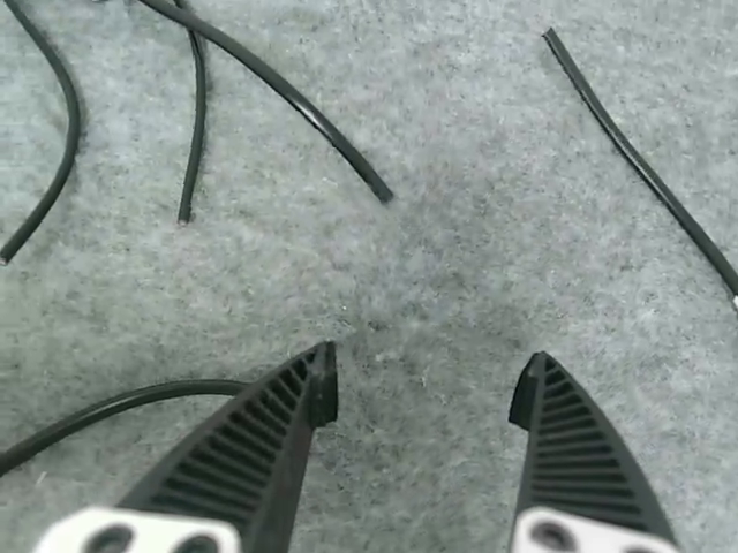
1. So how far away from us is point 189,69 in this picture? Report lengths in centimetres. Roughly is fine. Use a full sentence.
The distance between the lens and point 189,69 is 19 cm.
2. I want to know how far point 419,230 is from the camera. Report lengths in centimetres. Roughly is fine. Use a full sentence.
Seen from the camera, point 419,230 lies at a depth of 18 cm.
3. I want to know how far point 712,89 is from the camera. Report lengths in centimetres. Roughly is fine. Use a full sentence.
Seen from the camera, point 712,89 lies at a depth of 23 cm.
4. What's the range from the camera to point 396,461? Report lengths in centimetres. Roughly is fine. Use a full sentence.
The depth of point 396,461 is 16 cm.
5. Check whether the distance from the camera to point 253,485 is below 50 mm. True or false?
False.
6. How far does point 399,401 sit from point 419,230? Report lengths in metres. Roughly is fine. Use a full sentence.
Between point 419,230 and point 399,401, the distance is 0.06 m.
